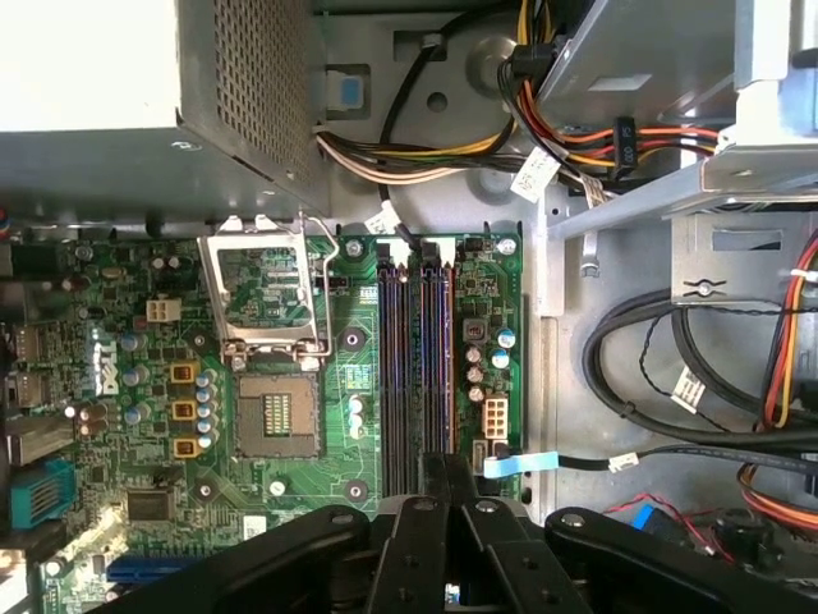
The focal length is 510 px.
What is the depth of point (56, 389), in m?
0.25
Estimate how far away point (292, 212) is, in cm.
21.3
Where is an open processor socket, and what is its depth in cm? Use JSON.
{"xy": [271, 416], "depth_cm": 24.7}
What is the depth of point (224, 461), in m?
0.25
